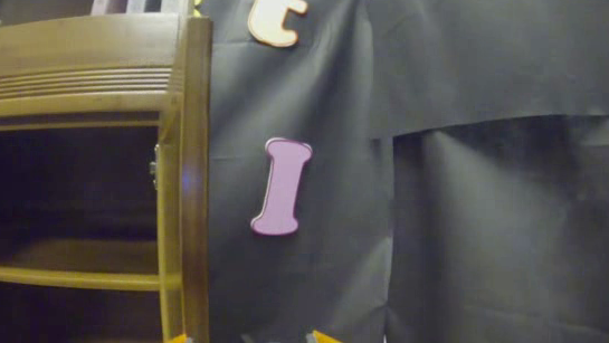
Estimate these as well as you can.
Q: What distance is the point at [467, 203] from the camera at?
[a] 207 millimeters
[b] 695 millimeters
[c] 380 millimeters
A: b
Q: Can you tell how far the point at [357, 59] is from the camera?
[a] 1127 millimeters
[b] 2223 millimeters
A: a
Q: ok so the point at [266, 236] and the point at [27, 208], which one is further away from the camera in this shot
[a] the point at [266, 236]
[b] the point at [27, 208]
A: a
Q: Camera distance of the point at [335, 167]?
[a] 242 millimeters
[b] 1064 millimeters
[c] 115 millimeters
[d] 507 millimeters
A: b
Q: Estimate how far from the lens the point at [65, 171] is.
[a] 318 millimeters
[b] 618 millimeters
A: b
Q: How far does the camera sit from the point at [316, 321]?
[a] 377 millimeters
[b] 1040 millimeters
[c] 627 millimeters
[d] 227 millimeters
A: b
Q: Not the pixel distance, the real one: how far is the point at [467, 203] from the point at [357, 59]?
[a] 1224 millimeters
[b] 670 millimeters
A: b
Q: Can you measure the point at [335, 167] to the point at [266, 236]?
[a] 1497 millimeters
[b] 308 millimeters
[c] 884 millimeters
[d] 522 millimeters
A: b
